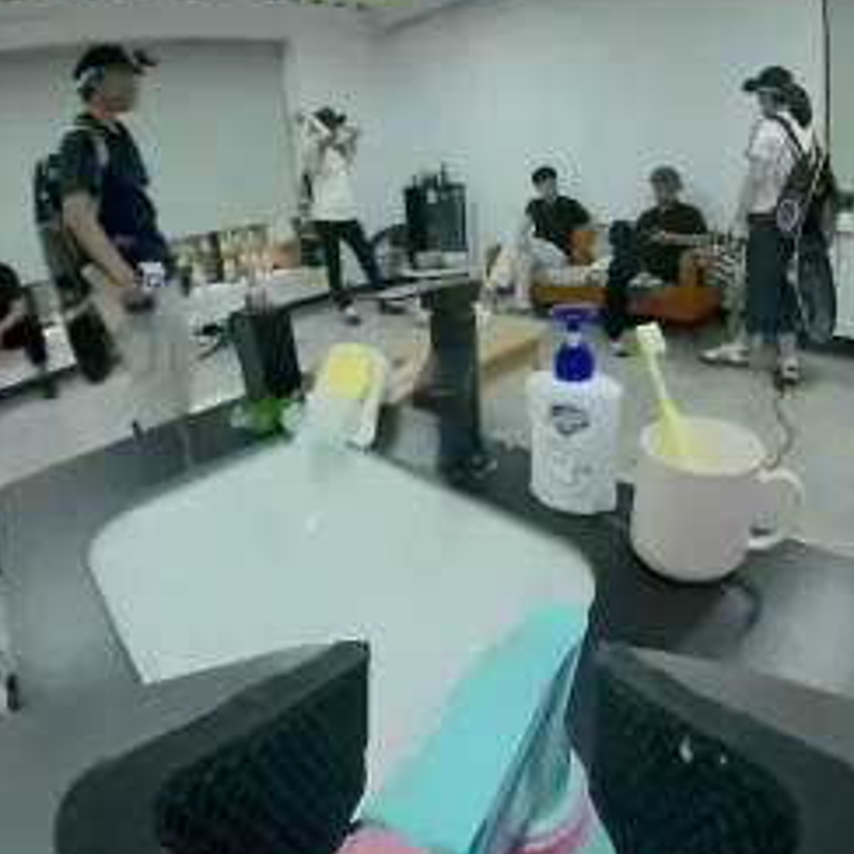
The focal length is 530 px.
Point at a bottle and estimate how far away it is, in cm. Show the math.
Position in the image: (568, 400)
Edges: (574, 306), (574, 512)
Apparent span = 512 - 306 = 206 px
Physical span ≈ 16.1 cm
Distance = focal length × physical span / apparent span = 530 × 16.1 / 206 = 41.4 cm
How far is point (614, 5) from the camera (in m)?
3.233
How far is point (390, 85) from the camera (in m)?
4.670
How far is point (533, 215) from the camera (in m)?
3.769
